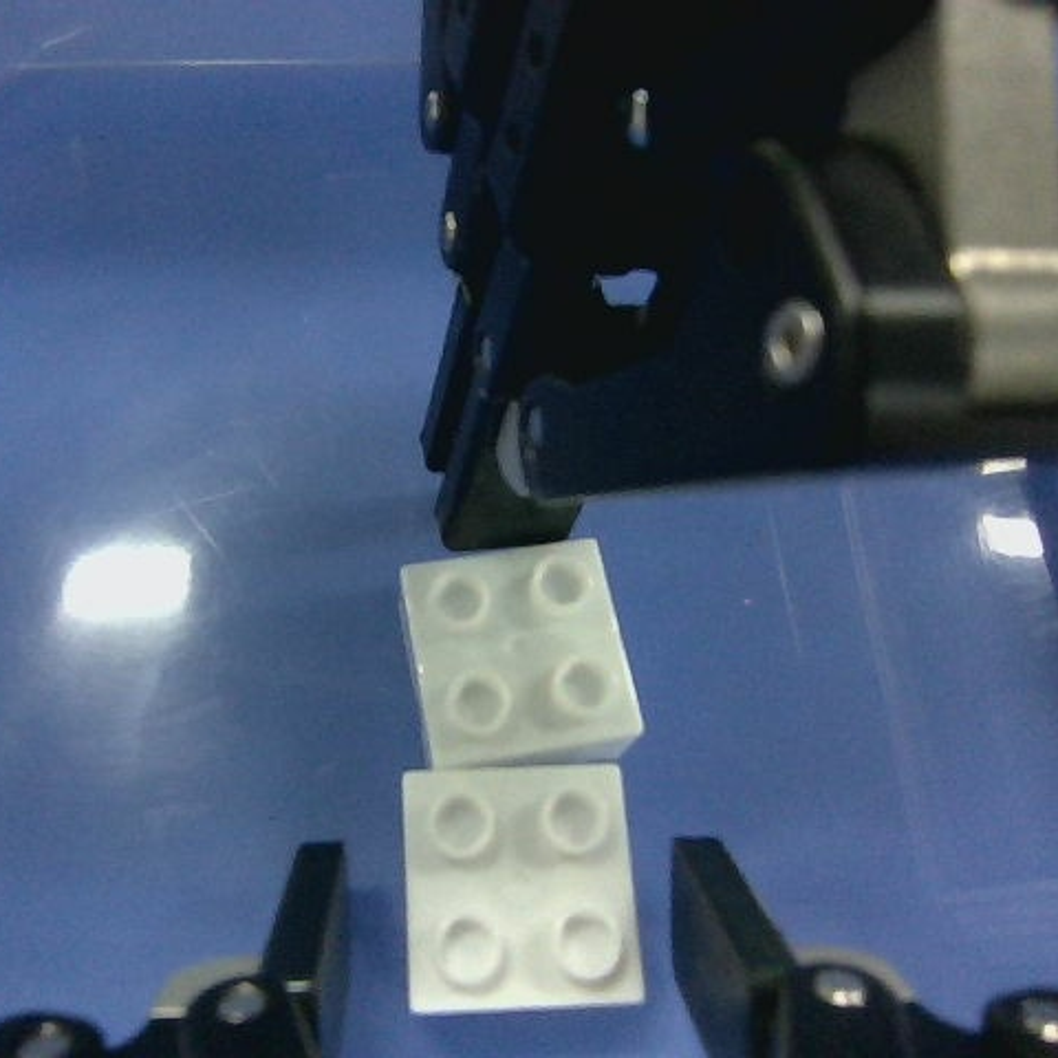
<question>Before the grasp: does the white block seen at (523, 924) fit within a 0.6 inches grip aperture? Return JSON.</question>
<answer>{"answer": false}</answer>
